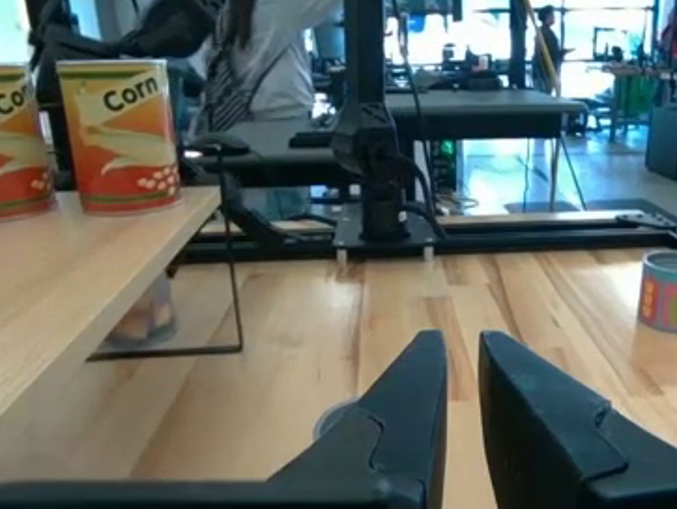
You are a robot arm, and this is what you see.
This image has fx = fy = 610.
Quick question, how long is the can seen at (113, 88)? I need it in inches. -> ~3.8 in.
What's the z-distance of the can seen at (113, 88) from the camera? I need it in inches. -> ~15.0 in.
